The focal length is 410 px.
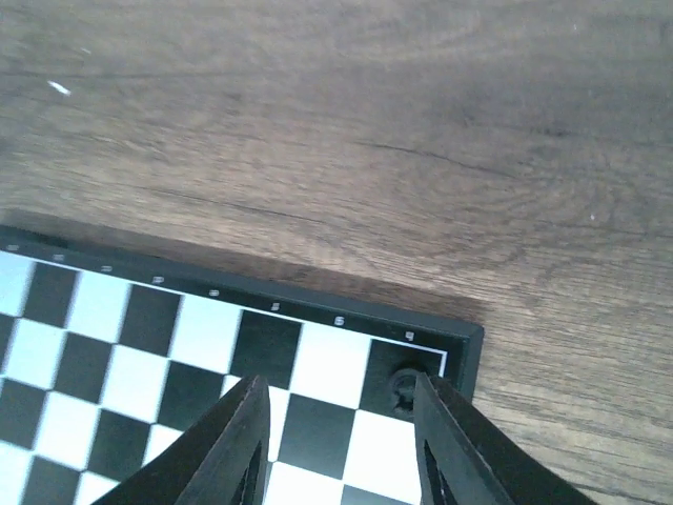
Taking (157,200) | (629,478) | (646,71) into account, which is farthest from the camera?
(157,200)

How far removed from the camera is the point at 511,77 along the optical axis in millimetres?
202

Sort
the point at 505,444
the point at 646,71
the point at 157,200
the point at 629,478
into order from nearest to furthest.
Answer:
the point at 505,444 < the point at 629,478 < the point at 646,71 < the point at 157,200

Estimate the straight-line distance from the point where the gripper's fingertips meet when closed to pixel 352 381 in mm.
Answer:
89

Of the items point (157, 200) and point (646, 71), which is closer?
point (646, 71)

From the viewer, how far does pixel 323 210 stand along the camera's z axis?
21.2cm

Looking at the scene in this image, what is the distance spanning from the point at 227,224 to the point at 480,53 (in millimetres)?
158

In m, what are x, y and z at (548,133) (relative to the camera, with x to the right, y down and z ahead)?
(0.103, -0.057, 0.195)

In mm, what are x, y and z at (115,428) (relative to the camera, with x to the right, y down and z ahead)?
(-108, 87, 200)

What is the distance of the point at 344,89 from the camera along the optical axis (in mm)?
219

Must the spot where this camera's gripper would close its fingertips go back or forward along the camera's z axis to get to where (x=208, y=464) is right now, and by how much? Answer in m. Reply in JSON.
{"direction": "back", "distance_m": 0.037}

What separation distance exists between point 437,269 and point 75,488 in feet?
0.681

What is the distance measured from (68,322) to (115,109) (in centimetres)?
12.8

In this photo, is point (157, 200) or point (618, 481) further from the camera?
point (157, 200)

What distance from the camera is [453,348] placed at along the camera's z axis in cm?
17.4

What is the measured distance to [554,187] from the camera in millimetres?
191

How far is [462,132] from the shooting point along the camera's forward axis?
0.668ft

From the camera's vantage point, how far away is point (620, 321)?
178mm

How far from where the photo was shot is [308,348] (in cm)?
18.7

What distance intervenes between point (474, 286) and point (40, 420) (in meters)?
0.229

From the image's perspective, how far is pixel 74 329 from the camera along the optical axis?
21.3 cm

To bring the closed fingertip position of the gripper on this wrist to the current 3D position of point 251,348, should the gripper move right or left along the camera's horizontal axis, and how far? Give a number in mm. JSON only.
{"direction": "left", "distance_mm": 40}

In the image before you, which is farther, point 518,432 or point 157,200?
point 157,200

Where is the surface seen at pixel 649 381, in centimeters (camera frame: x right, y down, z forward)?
(13.4, 5.5, 17.3)

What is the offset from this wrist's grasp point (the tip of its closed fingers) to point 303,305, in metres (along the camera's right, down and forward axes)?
(-0.016, -0.010, 0.094)

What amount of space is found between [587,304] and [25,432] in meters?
0.283

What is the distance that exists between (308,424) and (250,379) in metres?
0.108
